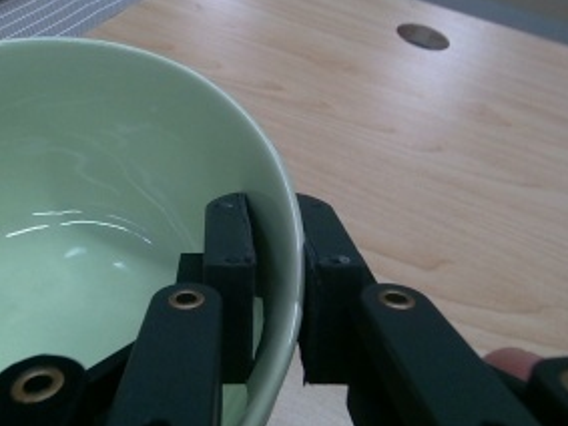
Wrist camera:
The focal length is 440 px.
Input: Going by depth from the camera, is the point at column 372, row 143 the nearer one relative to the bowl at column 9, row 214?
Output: No
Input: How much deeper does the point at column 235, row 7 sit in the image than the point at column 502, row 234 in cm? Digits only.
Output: 12.1
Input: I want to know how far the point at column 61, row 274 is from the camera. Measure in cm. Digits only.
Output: 16.2
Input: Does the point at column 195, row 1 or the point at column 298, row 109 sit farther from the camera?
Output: point at column 195, row 1
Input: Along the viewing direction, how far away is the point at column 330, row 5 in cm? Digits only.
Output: 43.0
